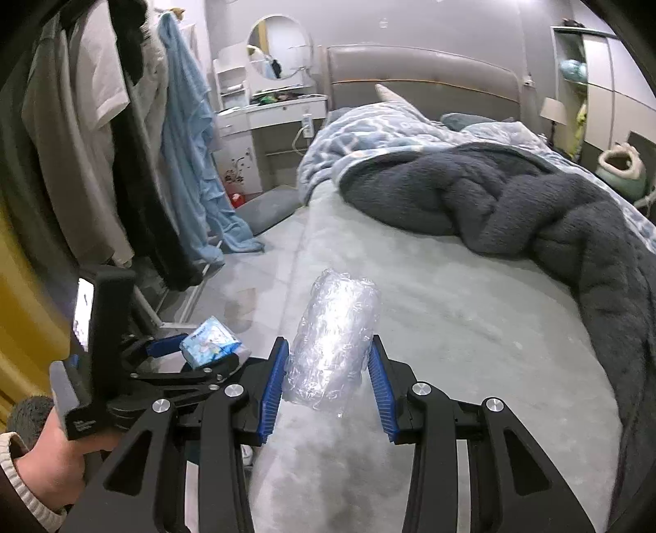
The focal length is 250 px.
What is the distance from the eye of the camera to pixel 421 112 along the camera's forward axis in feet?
4.30

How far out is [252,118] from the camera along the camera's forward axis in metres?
1.27

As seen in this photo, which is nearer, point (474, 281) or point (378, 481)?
point (378, 481)

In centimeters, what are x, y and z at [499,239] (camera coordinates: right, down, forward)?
(25.8, -5.5, 31.2)

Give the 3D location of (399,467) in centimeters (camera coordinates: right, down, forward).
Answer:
(5.7, 15.1, 15.1)

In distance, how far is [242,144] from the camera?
4.511 feet

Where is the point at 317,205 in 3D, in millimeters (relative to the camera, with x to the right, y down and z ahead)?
(-24, -164, 566)

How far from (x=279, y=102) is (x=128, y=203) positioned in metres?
1.20

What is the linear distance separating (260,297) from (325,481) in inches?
33.81

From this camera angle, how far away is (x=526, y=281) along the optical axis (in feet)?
0.94

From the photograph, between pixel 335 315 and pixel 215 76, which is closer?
pixel 335 315

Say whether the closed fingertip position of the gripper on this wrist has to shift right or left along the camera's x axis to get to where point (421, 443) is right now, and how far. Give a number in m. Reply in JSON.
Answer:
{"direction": "right", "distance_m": 0.025}

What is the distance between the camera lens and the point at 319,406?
0.310ft

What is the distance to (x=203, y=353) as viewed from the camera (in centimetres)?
20.8

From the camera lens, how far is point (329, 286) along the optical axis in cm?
12.0

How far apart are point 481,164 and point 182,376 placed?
19.63 inches

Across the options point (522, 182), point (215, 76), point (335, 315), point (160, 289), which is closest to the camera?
point (335, 315)

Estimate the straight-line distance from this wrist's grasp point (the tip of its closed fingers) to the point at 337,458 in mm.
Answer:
117

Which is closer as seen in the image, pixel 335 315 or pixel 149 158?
pixel 335 315

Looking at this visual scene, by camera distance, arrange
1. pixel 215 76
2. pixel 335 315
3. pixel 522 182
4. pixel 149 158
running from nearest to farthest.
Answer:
1. pixel 335 315
2. pixel 522 182
3. pixel 149 158
4. pixel 215 76

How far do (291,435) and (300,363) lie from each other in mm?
144

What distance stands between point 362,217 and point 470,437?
43.3 cm

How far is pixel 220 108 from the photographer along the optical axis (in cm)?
136.0

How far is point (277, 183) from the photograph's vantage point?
5.880 feet

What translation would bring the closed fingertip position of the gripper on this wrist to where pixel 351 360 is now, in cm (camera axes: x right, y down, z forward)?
(0.9, -0.1, -2.8)

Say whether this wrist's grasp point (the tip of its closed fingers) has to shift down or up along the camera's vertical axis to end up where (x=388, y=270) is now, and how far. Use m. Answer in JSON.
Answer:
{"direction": "up", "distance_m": 0.044}

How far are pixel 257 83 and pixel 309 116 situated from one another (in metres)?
0.56
